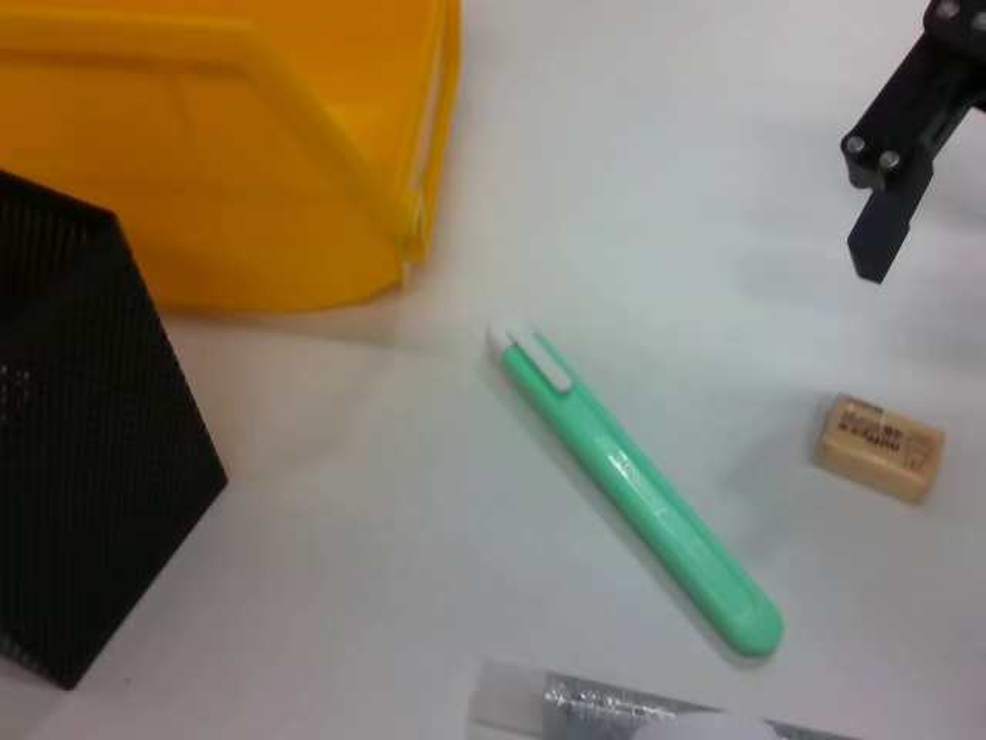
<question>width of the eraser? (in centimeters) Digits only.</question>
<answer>2.3</answer>
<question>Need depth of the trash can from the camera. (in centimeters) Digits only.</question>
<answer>25.8</answer>
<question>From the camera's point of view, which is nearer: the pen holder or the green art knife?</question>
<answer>pen holder</answer>
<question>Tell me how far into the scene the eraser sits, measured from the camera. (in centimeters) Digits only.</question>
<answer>27.7</answer>
